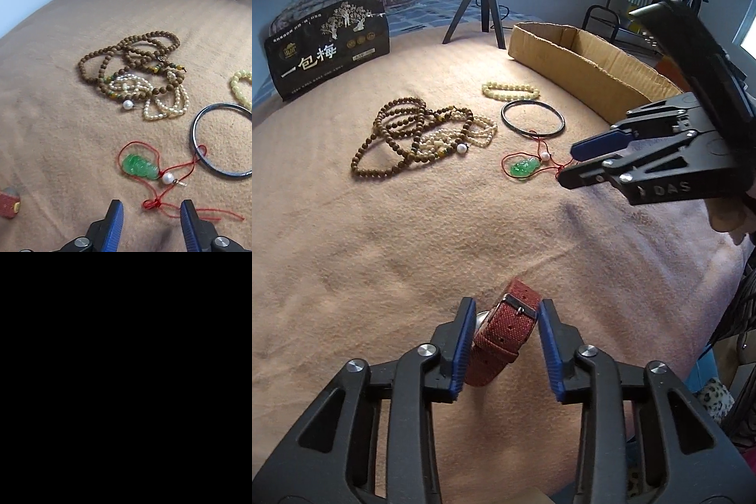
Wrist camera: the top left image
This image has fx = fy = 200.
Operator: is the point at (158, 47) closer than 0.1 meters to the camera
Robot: No.
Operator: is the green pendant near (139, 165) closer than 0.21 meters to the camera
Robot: Yes.
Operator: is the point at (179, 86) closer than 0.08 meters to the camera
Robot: No.
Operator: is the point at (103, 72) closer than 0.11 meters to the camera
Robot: No.
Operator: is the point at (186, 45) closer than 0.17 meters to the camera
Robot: No.
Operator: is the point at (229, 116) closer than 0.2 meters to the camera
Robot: Yes.
